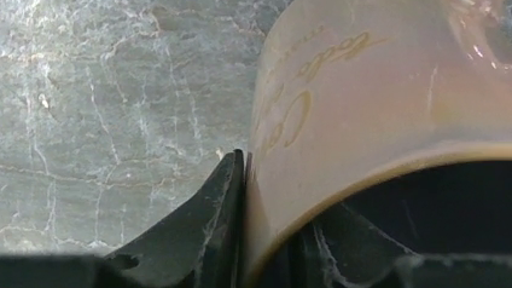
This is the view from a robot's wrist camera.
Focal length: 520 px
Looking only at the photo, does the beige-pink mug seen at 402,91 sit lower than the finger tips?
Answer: No.
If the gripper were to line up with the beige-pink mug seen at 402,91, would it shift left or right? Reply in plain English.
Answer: Relative to the end effector, the beige-pink mug seen at 402,91 falls on the right.
